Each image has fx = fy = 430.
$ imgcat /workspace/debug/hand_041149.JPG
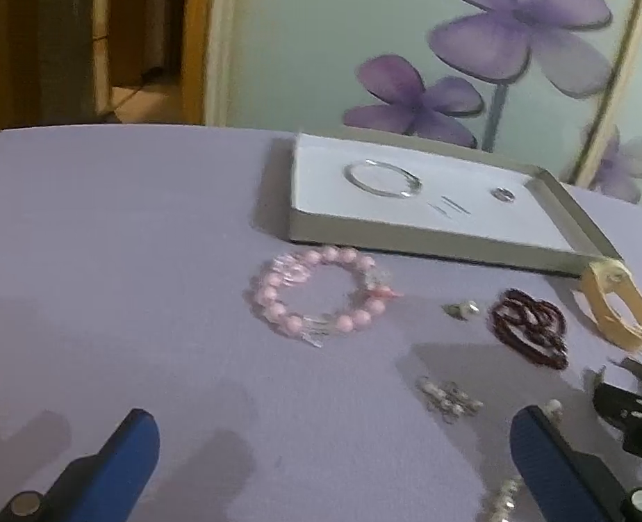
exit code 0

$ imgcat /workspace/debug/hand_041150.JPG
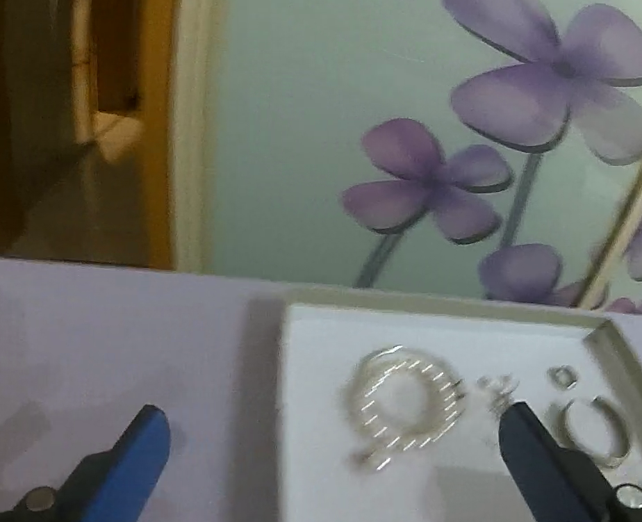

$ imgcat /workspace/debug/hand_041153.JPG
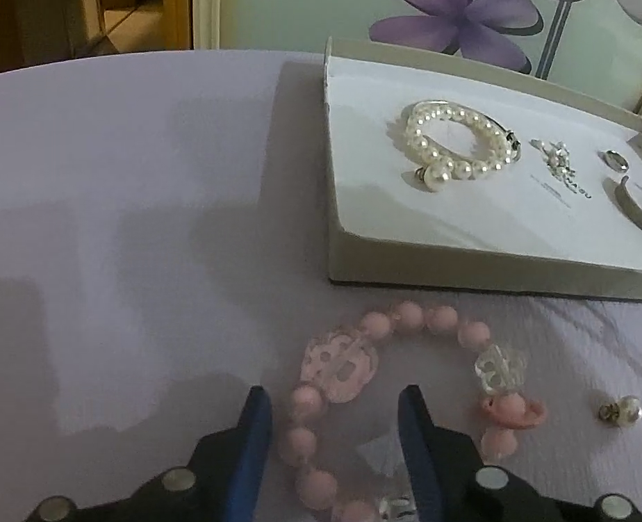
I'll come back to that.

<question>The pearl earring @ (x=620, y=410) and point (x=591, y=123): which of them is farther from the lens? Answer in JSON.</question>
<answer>{"value": "point (x=591, y=123)"}</answer>
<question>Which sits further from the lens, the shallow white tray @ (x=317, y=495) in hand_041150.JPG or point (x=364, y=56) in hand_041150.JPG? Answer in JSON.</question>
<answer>{"value": "point (x=364, y=56) in hand_041150.JPG"}</answer>
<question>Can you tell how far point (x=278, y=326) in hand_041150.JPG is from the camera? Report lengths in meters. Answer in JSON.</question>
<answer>{"value_m": 0.299}</answer>
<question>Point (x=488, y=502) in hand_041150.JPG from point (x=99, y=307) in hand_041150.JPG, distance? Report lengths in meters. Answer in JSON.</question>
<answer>{"value_m": 0.293}</answer>
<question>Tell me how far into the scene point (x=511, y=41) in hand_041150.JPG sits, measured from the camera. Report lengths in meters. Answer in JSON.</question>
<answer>{"value_m": 0.517}</answer>
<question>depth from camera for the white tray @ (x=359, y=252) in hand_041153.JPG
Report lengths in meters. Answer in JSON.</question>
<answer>{"value_m": 0.144}</answer>
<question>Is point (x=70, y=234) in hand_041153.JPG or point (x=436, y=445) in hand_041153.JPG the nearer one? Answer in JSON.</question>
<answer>{"value": "point (x=436, y=445) in hand_041153.JPG"}</answer>
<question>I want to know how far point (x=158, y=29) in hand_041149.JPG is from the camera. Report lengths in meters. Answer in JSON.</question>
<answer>{"value_m": 2.957}</answer>
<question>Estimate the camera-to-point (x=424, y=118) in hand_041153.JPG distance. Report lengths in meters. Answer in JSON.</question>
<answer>{"value_m": 0.242}</answer>
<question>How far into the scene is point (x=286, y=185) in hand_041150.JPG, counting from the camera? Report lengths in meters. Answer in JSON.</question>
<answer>{"value_m": 0.648}</answer>
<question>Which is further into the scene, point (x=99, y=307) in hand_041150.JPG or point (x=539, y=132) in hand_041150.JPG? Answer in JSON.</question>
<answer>{"value": "point (x=539, y=132) in hand_041150.JPG"}</answer>
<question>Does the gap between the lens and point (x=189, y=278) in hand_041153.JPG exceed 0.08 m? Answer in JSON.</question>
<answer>{"value": true}</answer>
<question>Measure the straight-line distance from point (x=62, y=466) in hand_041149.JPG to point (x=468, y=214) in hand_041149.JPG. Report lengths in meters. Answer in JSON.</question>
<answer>{"value_m": 0.366}</answer>
